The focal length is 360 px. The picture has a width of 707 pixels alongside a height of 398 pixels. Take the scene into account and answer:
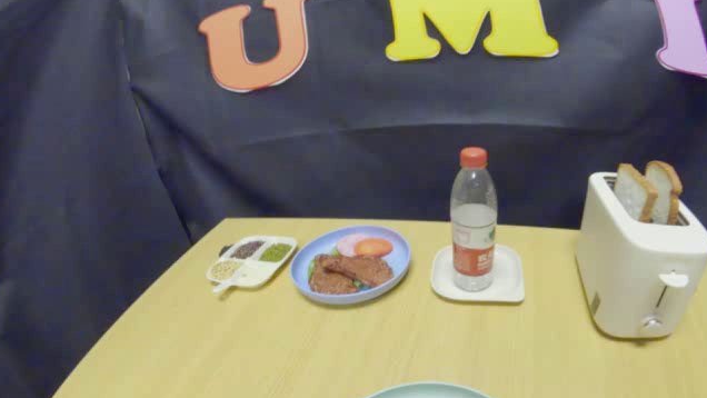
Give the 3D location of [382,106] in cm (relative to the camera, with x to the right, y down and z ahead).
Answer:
(5.8, -23.5, 75.7)

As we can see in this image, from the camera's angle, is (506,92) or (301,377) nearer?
(301,377)

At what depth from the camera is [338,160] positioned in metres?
0.841

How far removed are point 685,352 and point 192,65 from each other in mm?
1216

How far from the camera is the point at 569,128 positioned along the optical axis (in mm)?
627

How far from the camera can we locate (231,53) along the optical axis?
0.811 m

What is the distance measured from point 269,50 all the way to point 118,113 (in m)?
0.463

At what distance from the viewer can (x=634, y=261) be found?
295 millimetres

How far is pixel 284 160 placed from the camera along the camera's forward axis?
2.905 ft

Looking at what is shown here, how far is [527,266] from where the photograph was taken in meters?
0.524

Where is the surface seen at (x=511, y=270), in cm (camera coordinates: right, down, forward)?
(24.9, 12.2, 51.5)

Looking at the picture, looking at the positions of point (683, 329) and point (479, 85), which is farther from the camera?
point (479, 85)

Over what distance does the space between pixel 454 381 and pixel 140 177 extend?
98.5cm

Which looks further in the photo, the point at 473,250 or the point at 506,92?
the point at 506,92

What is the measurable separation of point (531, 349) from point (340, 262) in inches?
12.99

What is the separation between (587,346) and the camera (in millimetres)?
342

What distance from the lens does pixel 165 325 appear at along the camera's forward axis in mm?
524
